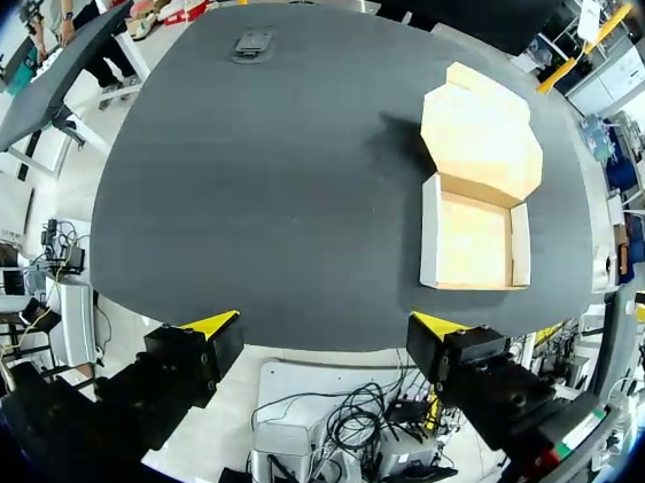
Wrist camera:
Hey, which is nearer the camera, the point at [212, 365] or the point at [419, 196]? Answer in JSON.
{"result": "point at [212, 365]"}

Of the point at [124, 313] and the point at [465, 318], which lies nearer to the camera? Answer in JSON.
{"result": "point at [465, 318]"}

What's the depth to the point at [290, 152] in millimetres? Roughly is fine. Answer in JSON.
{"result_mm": 310}

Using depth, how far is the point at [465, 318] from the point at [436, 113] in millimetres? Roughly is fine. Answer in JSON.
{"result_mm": 292}

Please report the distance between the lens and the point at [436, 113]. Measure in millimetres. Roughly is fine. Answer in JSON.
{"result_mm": 261}

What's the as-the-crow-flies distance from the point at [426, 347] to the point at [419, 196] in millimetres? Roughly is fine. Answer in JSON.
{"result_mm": 274}

